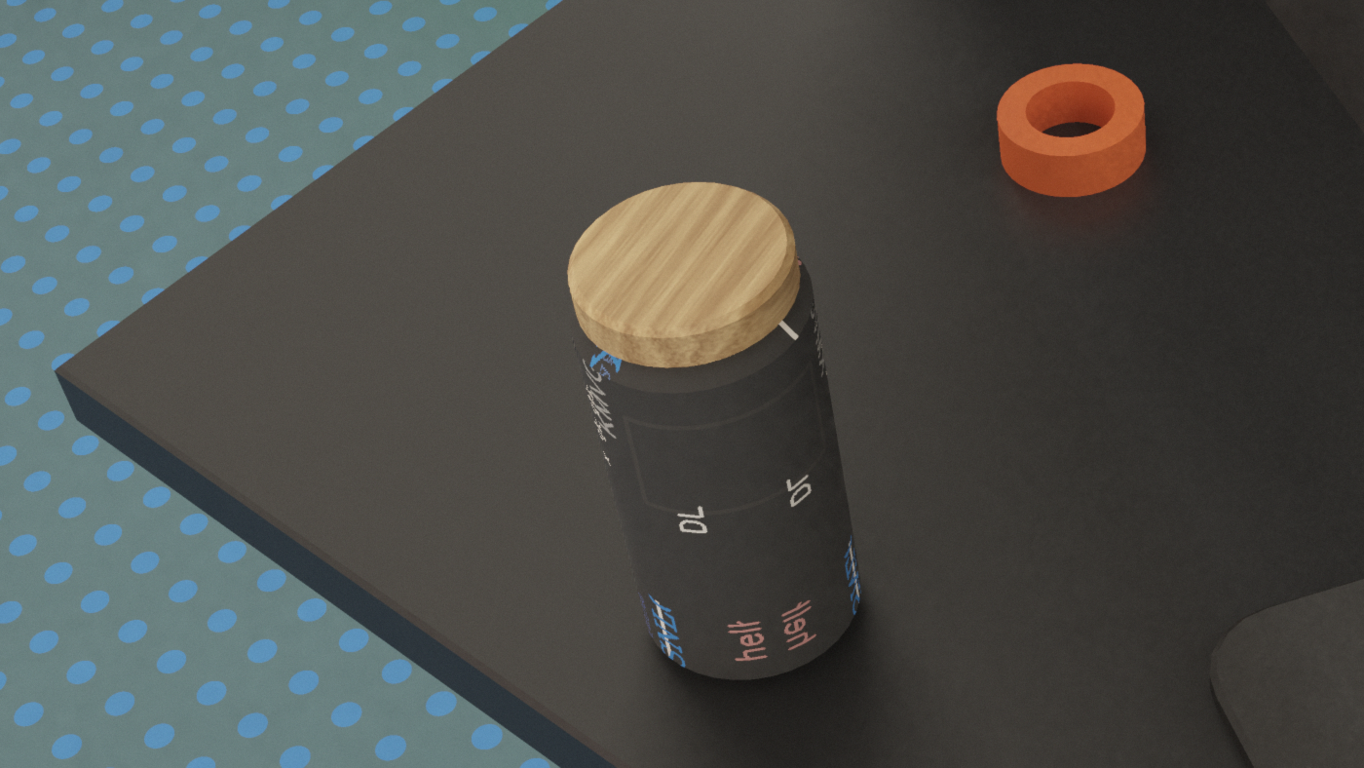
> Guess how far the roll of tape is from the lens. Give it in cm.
89.9
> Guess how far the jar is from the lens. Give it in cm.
69.6
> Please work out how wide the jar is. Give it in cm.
6.6
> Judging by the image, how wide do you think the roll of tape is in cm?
5.1
